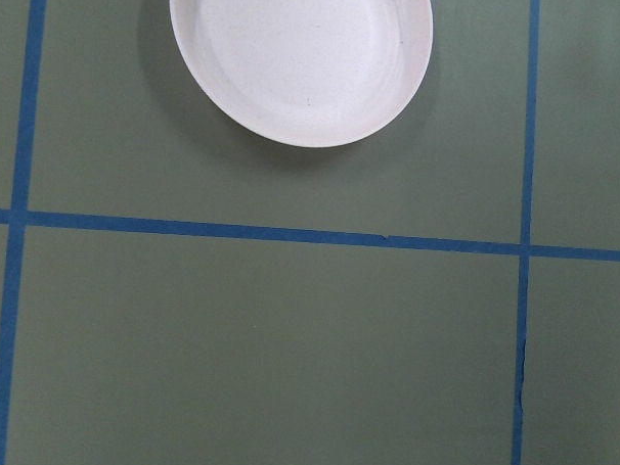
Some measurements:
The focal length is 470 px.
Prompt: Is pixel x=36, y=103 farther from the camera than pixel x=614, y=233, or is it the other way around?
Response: pixel x=614, y=233

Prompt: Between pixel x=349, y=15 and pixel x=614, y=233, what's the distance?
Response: approx. 12.4 inches

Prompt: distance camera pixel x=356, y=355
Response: approx. 14.9 inches

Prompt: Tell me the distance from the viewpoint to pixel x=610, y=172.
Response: approx. 17.6 inches

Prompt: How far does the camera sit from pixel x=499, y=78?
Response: approx. 16.5 inches

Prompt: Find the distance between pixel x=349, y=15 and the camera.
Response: approx. 15.0 inches

